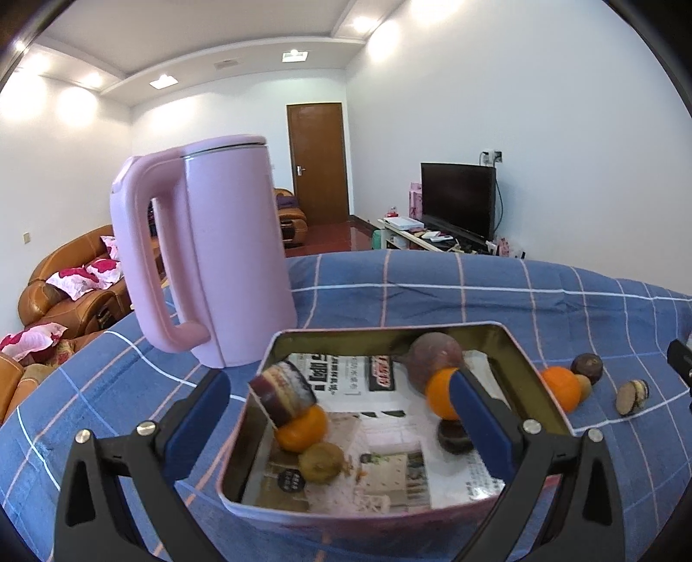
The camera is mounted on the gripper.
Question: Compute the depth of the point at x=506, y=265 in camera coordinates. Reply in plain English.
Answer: Depth: 27.7 centimetres.

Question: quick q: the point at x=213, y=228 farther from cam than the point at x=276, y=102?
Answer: no

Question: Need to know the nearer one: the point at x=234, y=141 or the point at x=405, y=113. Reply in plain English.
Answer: Pretty sure it's the point at x=234, y=141.

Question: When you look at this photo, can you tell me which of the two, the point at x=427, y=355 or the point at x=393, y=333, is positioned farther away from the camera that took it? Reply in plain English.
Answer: The point at x=393, y=333 is more distant.

